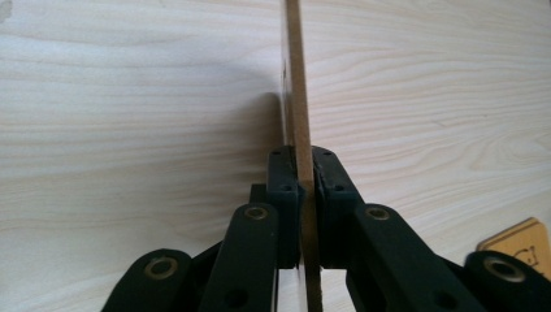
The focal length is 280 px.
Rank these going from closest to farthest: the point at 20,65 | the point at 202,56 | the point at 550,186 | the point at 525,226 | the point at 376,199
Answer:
the point at 20,65
the point at 202,56
the point at 376,199
the point at 525,226
the point at 550,186

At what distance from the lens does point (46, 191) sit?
0.497 feet

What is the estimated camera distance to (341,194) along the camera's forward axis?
7.8 centimetres

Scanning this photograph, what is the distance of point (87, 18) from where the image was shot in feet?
0.558

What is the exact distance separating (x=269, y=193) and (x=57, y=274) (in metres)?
0.146

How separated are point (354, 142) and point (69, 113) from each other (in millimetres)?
207

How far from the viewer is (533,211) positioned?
36.4 centimetres

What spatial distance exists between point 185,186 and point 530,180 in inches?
17.29

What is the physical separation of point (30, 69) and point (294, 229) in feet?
0.570

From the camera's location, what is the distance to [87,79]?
0.166 metres

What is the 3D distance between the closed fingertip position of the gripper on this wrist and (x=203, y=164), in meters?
0.096

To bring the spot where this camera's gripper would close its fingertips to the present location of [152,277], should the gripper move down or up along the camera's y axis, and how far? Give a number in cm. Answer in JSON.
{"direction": "down", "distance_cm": 1.7}

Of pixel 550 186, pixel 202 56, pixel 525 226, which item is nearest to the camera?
pixel 202 56

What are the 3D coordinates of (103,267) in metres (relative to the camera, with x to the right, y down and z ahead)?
(-0.099, 0.064, 0.161)

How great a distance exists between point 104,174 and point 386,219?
0.158 m

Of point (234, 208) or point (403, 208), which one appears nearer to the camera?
point (234, 208)

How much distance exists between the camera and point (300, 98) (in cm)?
8.6

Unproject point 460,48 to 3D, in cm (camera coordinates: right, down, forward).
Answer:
(22.2, -12.9, 33.5)

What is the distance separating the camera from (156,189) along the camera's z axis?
17.6cm

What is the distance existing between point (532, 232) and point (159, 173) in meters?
0.429

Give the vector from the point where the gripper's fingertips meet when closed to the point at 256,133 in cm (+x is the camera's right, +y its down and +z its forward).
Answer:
(-2.4, -2.4, 9.5)

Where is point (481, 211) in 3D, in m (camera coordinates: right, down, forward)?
(0.232, 0.062, 0.316)

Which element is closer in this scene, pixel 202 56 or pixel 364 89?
pixel 202 56

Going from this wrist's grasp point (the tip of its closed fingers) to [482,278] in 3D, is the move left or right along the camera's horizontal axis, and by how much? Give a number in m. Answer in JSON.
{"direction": "right", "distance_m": 0.031}

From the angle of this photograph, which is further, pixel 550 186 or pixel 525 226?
pixel 550 186

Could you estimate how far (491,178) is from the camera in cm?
33.3

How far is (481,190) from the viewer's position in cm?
32.1
